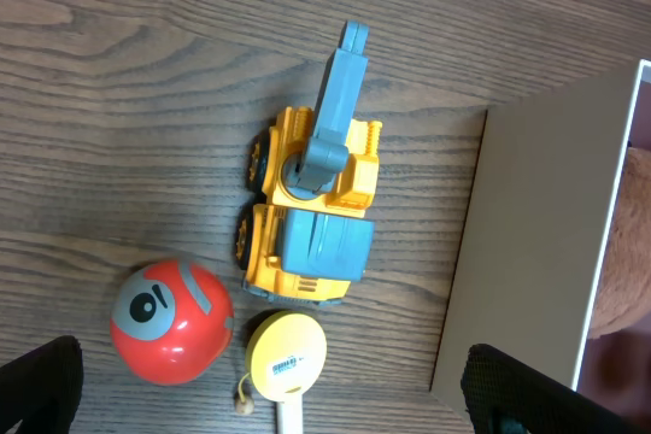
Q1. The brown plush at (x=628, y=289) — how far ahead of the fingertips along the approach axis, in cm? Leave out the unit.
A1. 7.8

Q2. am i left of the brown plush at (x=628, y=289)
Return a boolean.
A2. True

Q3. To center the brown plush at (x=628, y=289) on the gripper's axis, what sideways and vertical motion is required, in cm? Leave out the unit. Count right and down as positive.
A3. 16.6, 3.8

